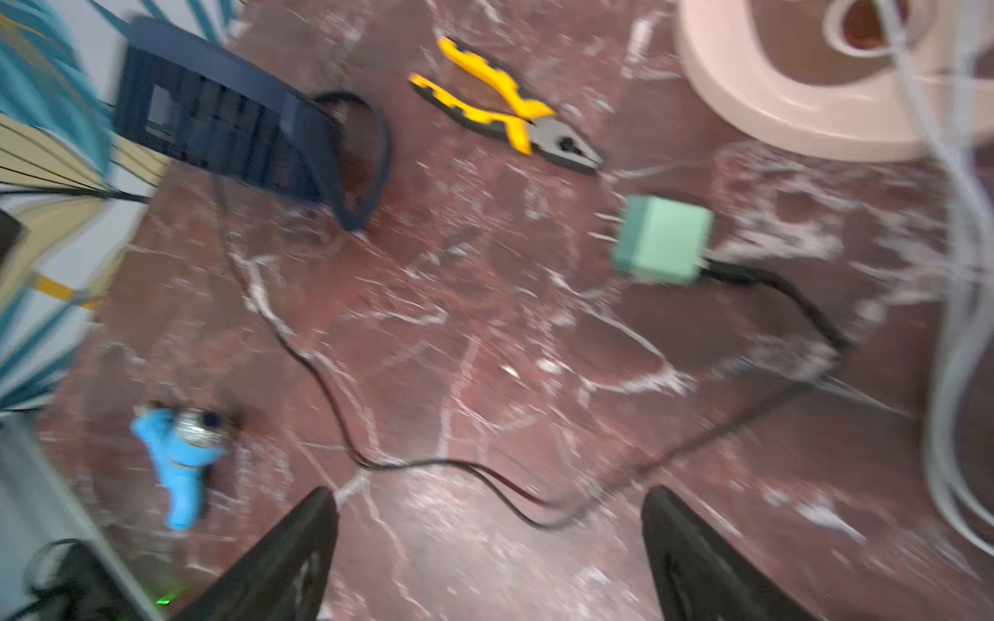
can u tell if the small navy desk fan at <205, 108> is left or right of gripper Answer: Left
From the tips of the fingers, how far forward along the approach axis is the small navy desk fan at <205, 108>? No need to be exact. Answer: About 17 centimetres
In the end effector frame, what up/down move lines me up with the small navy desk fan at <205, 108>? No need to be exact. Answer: Up by 9 centimetres
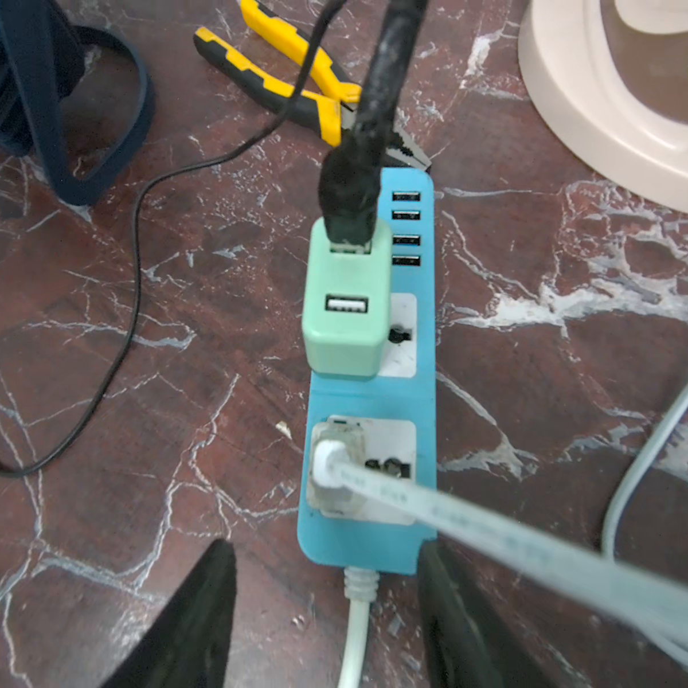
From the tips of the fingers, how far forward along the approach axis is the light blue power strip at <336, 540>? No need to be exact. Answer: About 3 centimetres
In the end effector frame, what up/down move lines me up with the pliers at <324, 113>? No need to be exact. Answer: Up by 10 centimetres
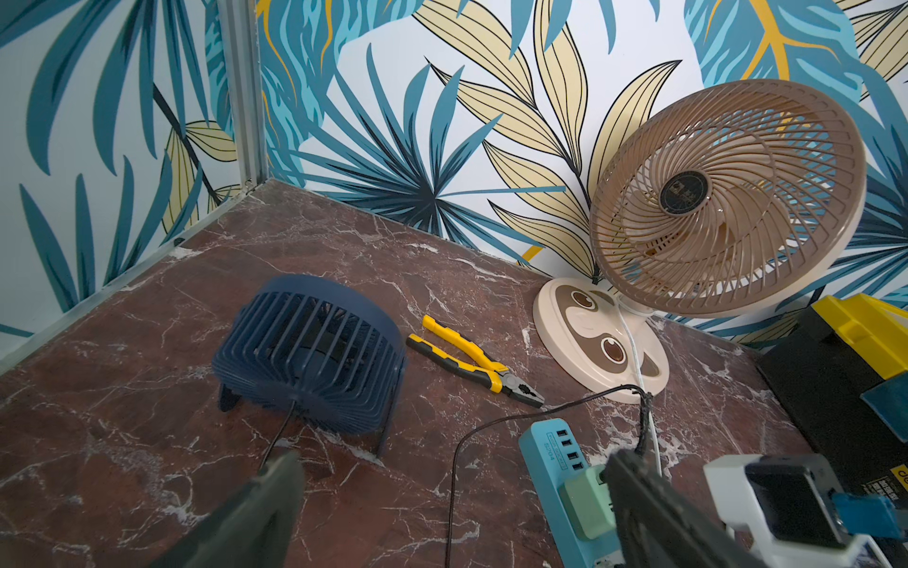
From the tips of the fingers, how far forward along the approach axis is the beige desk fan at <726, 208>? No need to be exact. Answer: About 26 centimetres
